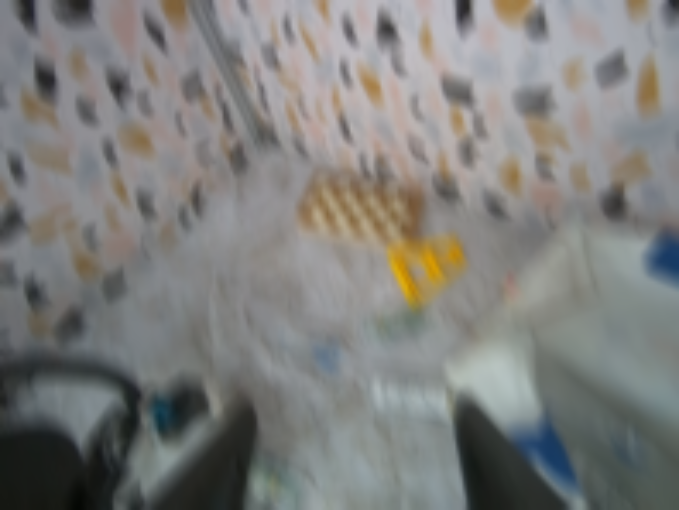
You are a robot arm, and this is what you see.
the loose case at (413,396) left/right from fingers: Right by 8 centimetres.
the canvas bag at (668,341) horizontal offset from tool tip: Right by 32 centimetres.
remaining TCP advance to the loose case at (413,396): 21 centimetres.
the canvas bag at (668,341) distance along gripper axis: 17 centimetres.
